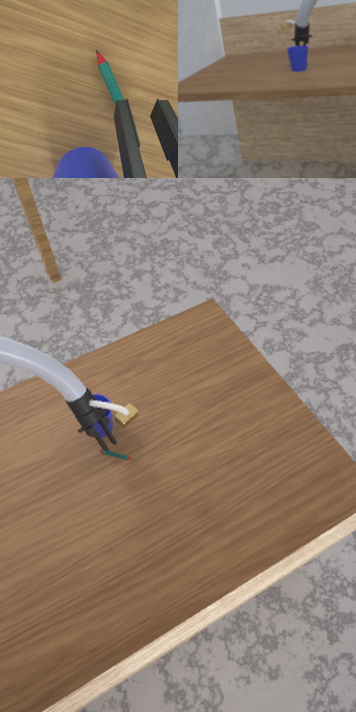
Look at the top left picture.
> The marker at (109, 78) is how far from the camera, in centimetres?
around 16.0 centimetres
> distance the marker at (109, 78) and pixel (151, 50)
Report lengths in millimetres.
around 56 millimetres
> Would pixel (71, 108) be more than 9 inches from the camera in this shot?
no
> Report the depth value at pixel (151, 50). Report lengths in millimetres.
around 171 millimetres
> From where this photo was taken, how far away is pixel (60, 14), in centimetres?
around 15.8 centimetres
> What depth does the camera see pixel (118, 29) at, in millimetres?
around 165 millimetres
